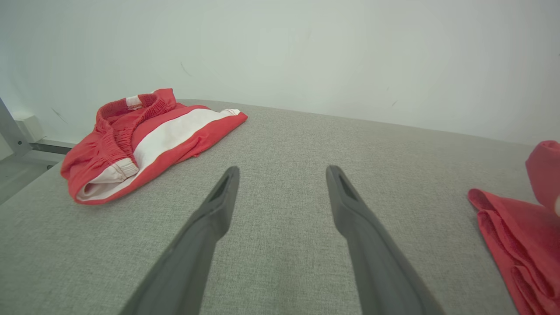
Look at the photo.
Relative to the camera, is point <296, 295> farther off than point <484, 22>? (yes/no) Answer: No
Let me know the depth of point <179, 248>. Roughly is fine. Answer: Approx. 6 cm
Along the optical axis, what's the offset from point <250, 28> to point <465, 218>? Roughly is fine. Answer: Approx. -27 cm
